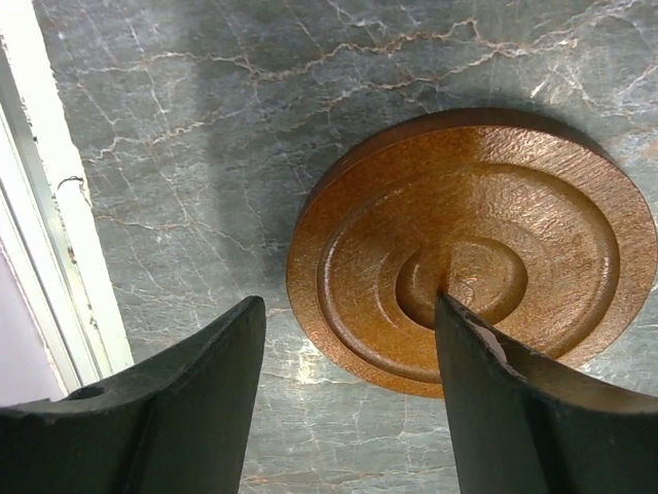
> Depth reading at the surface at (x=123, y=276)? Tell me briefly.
16.1cm, roughly.
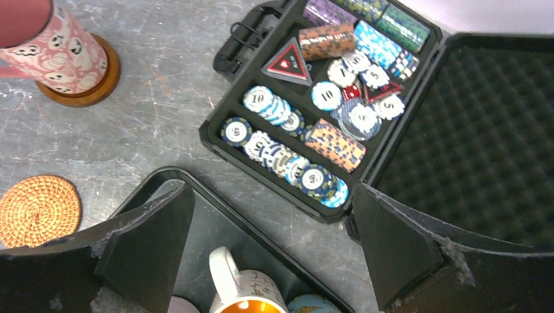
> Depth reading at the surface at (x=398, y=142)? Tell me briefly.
37.4cm, roughly.
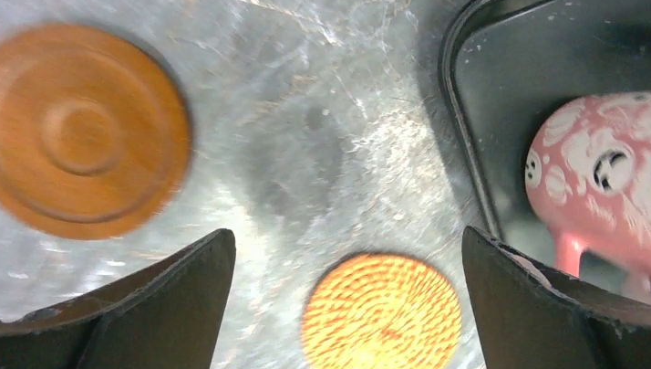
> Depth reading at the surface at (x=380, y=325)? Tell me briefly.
24.0cm, roughly.
